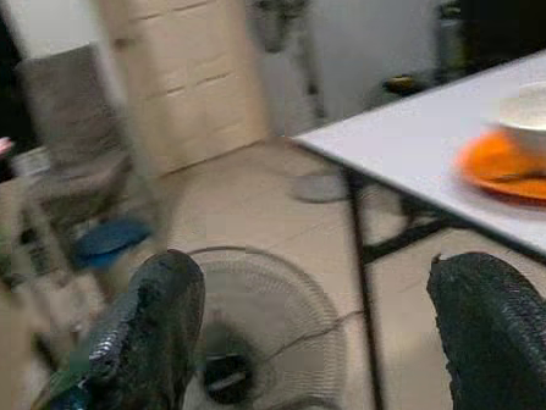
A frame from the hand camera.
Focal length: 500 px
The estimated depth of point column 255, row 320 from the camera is 0.933 meters.
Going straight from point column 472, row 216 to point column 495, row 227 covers 0.027 meters.
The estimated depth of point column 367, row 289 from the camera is 0.847 meters.
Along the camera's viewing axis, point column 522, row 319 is 0.068 meters out.
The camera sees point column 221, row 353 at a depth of 0.891 meters.
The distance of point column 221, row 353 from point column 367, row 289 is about 0.286 meters.
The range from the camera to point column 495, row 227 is 0.426 meters.
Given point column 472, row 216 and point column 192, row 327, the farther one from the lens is point column 472, row 216.
